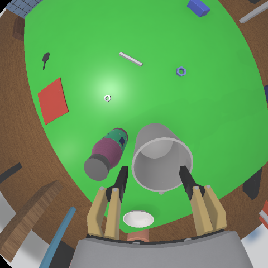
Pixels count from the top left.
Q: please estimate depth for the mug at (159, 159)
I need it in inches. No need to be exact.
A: Approximately 10in.
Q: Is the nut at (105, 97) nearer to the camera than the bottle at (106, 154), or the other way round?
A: The bottle.
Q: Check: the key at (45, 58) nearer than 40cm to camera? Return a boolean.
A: True
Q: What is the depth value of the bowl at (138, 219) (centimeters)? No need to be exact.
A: Approximately 32cm.
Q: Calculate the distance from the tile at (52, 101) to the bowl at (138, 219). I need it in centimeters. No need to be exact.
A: Approximately 42cm.
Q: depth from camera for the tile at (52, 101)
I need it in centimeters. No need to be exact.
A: Approximately 25cm.
